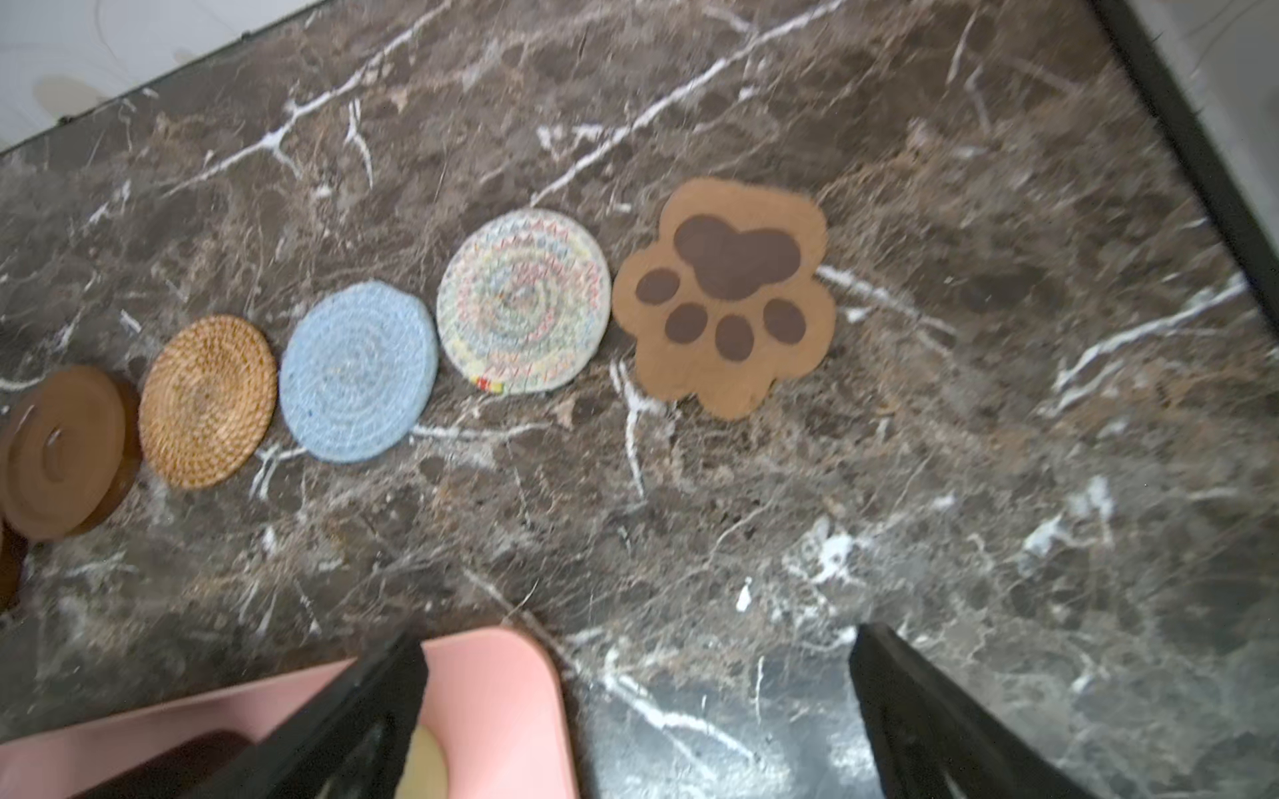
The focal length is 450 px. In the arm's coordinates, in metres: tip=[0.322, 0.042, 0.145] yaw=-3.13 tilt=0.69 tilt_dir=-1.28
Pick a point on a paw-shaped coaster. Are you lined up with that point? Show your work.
Paw-shaped coaster: at (721, 303)
Where the gripper would land, going straight down: (693, 557)
Gap right in the picture ≈ 0.019 m
Gap up in the picture ≈ 0.122 m
Picture right, in the arm's axes = (cos(yaw), sin(yaw)) = (cos(-3.13), sin(-3.13)) = (-1.000, -0.012)
Picture up, in the arm's axes = (-sin(yaw), cos(yaw)) = (0.012, -1.000)
Move = gap right · picture right + gap up · picture up = 0.019 · (-1.000, -0.012) + 0.122 · (0.012, -1.000) = (-0.018, -0.122) m
New position = tip + move = (0.322, 0.042) + (-0.018, -0.122) = (0.304, -0.080) m
Distance to move = √((-0.018)² + (-0.122)²) = 0.123 m
Lined up (within 0.02 m)? 0.123 ≥ 0.02, so no
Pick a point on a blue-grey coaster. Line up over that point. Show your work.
Blue-grey coaster: at (362, 356)
Where the gripper would land, going straight down: (693, 557)
Gap right in the picture ≈ -0.198 m
Gap up in the picture ≈ 0.107 m
Picture right, in the arm's axes = (cos(yaw), sin(yaw)) = (cos(-3.13), sin(-3.13)) = (-1.000, -0.012)
Picture up, in the arm's axes = (-sin(yaw), cos(yaw)) = (0.012, -1.000)
Move = gap right · picture right + gap up · picture up = -0.198 · (-1.000, -0.012) + 0.107 · (0.012, -1.000) = (0.199, -0.105) m
New position = tip + move = (0.322, 0.042) + (0.199, -0.105) = (0.521, -0.063) m
Distance to move = √(0.199² + (-0.105)²) = 0.225 m
Lined up before moving (within 0.02 m)? 0.225 ≥ 0.02, so no
